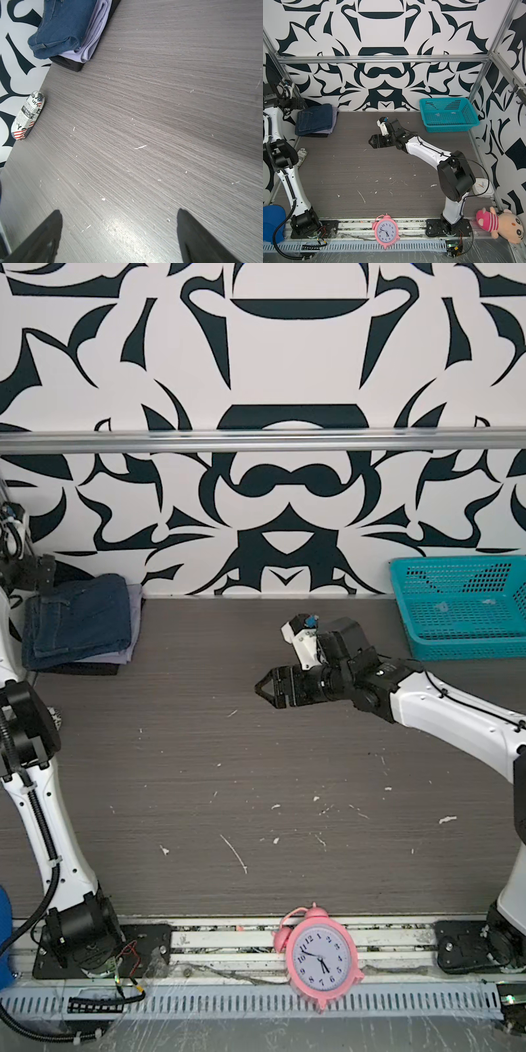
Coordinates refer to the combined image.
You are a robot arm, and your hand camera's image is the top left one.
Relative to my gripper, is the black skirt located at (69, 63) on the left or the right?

left

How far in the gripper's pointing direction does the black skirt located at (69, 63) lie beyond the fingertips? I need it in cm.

39 cm

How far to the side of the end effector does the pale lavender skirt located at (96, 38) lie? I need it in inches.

2 in to the left

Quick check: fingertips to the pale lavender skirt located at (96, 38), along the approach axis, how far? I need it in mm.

378 mm

